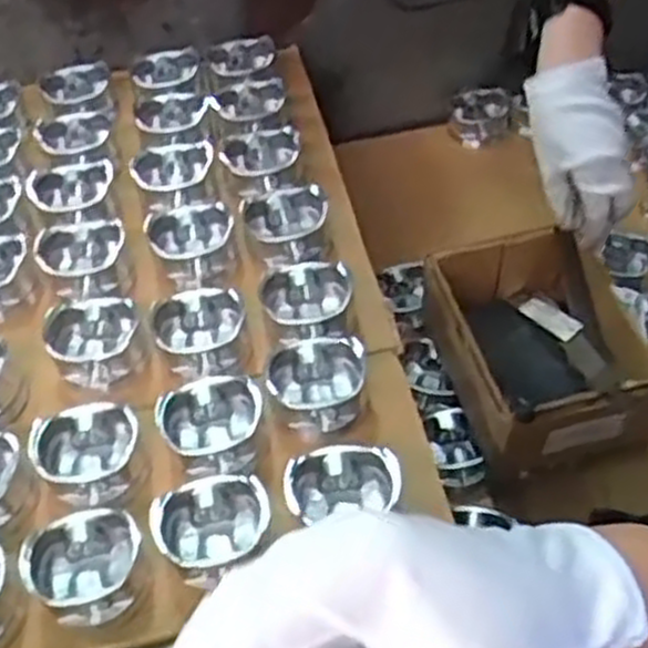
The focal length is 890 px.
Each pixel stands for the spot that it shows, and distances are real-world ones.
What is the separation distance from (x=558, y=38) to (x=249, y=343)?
0.38 m

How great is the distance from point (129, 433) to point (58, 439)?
0.179ft

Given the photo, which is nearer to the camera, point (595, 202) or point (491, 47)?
point (595, 202)

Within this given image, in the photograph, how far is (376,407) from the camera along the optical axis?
0.69 meters

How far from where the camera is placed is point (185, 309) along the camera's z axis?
717 mm

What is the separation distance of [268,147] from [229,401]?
285 mm

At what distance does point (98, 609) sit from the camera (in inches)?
23.05

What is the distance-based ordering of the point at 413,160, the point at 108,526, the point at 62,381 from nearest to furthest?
the point at 108,526, the point at 62,381, the point at 413,160

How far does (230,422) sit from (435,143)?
0.57 m

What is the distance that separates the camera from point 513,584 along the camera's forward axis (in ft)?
0.90

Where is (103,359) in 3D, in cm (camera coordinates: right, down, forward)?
(-17.0, 2.7, 68.4)

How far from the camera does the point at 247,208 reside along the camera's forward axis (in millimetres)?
788

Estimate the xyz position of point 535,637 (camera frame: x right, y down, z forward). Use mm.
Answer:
(61, 90, 260)

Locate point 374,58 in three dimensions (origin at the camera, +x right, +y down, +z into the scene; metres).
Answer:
(0.062, -0.322, 1.068)

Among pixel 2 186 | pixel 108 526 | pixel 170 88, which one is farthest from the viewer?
pixel 170 88

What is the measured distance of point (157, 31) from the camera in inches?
37.53

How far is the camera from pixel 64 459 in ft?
2.12

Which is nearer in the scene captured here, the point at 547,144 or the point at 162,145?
the point at 547,144

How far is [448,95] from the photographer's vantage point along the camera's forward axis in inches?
43.23

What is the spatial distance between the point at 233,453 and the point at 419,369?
0.31m

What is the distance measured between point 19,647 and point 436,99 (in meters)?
0.79

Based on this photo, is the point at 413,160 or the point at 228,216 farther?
the point at 413,160

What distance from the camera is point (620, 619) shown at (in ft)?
0.92
